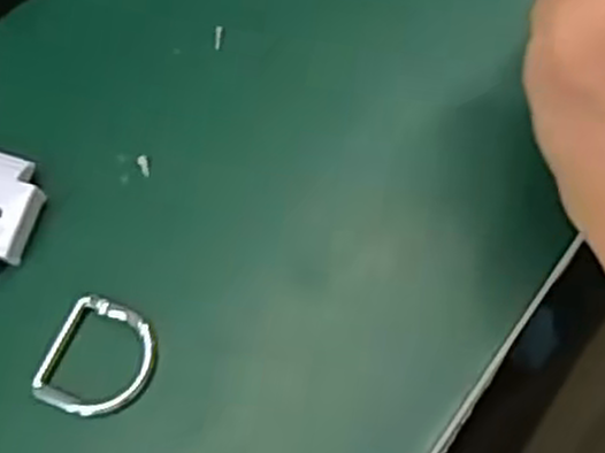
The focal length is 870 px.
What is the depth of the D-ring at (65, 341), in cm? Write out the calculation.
Opposite edges: (129, 307), (69, 415)
True size ≈ 3.7 cm
Apparent size = √((129 − 69)² + (415 − 307)²) = 124 px
Distance from the camera = focal length × true size / apparent size = 870 × 3.7 / 124 = 26.0 cm
